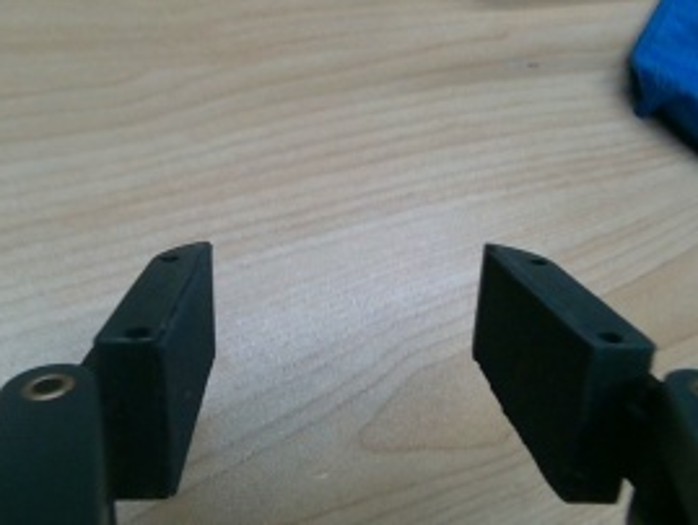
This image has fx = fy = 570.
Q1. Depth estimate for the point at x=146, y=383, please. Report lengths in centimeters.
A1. 6.8

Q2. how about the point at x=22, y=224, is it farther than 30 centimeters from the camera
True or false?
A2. False

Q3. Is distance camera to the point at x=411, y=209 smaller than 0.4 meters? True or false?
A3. True

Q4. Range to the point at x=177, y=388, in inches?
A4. 2.9

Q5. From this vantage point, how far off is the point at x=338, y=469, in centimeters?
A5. 12.3

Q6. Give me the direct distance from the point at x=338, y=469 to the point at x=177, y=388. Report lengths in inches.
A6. 2.3

